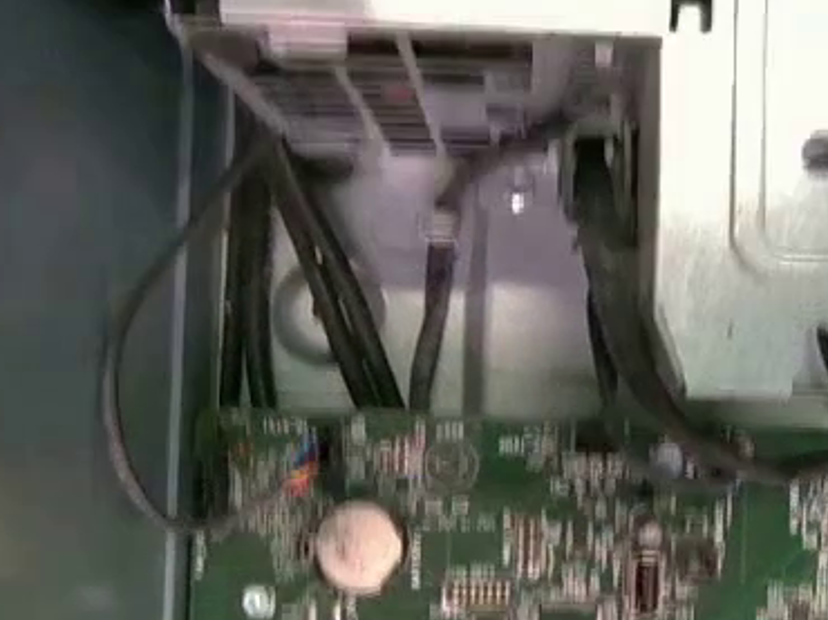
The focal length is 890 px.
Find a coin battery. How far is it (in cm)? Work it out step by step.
Position in the image: (356, 545)
Edge pixels: (335, 588), (382, 504)
Apparent size = √((382 − 335)² + (588 − 504)²) = 96 px
True size ≈ 2.2 cm
Depth = focal length × true size ÷ apparent size = 890 × 2.2 ÷ 96 = 20.4 cm
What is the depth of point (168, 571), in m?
0.20
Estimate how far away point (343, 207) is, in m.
0.23
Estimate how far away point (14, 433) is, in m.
0.14
